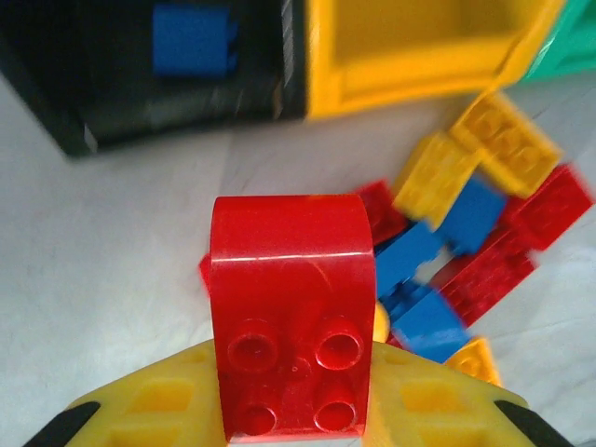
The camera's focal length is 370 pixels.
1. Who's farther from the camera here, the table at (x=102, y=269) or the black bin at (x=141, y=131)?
Farther: the table
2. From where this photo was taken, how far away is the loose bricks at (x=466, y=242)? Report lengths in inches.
Around 8.7in.
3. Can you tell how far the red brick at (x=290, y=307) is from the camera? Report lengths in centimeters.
Its depth is about 6.7cm.
